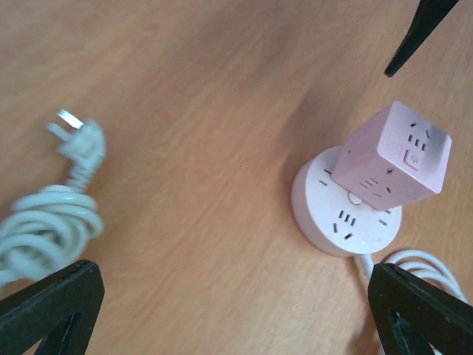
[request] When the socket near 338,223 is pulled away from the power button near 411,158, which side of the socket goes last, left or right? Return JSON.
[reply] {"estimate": "right"}
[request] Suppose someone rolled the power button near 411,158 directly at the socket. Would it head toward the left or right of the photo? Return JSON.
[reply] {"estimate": "left"}
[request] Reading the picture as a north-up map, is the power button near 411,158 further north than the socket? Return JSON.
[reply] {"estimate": "yes"}
